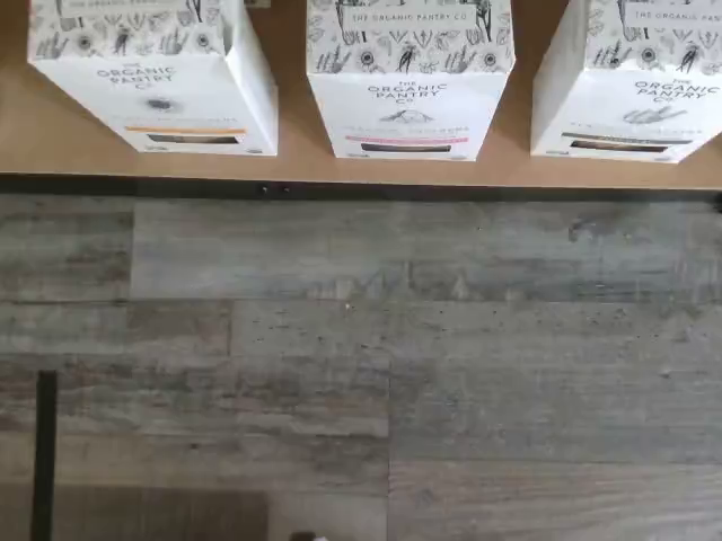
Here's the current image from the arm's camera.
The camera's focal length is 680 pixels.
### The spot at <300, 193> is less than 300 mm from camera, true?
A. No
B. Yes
A.

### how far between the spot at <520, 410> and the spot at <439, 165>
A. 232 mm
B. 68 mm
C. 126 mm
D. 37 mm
A.

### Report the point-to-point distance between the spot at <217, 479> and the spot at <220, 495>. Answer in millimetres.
14 mm

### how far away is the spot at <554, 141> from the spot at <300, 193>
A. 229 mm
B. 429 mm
A.

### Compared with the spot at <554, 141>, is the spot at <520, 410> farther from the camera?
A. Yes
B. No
A.

